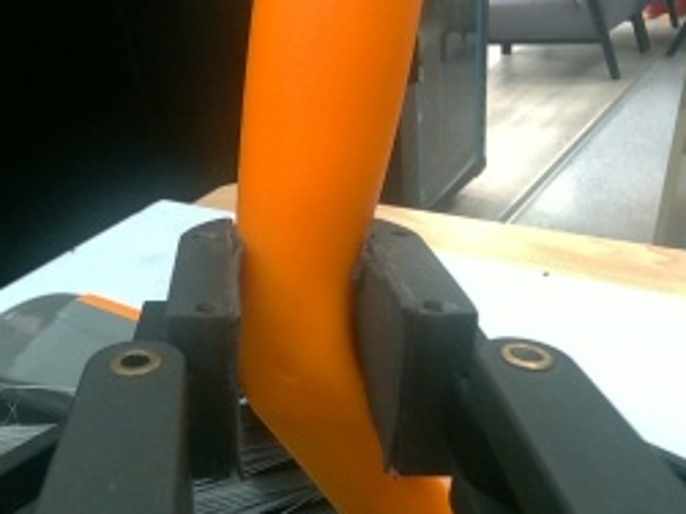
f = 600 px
(1) Give me the range from the camera to point 433,187.
Solution: 187.6 cm.
(2) For this image, is point 681,389 less than 17 cm away from the camera? Reply YES or NO.
Solution: NO.
(3) how far apart point 433,187 and point 353,488
Solution: 181.2 cm.
(4) I'm wondering how far point 452,192 is from point 362,170.
Solution: 199.4 cm.
(5) What's the depth of point 452,192 in this frame?
Solution: 204.3 cm.
(6) Is point 353,488 at less than 20 cm from the camera? Reply YES or NO.
Solution: YES.
(7) Find the distance between point 679,386 and the camera.
Solution: 33.7 cm.
